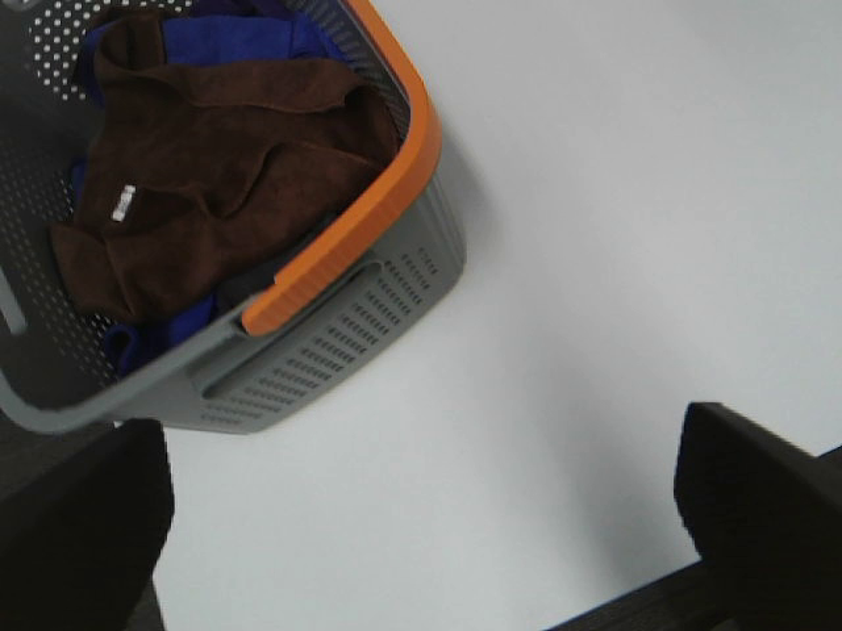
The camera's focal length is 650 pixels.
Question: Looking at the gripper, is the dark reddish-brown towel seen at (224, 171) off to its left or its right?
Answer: Left.

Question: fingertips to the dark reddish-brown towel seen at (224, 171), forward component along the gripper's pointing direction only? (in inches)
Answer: 14.9 inches.

